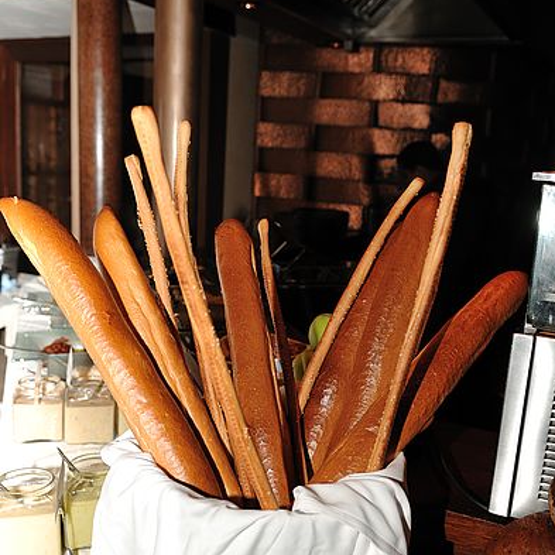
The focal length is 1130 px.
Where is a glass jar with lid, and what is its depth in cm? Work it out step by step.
Location: (82, 497)
Edge pixels: (74, 548), (91, 451)
Size in pixels = √((91 − 74)² + (548 − 451)²) = 98 px
Actual size ≈ 11.9 cm
Distance from the camera = focal length × actual size / size in pixels = 1130 × 11.9 / 98 = 137.2 cm
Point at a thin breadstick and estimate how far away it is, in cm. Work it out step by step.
Location: (199, 307)
Edge pixels: (137, 106), (264, 507)
Size in pixels = √((264 − 137)² + (507 − 106)²) = 421 px
Actual size ≈ 41.4 cm
Distance from the camera = focal length × actual size / size in pixels = 1130 × 41.4 / 421 = 111.1 cm
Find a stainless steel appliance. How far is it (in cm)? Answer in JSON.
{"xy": [535, 374], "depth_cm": 129.2}
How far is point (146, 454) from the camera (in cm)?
114.9
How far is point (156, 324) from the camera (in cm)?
118.2
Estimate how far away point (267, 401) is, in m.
1.171
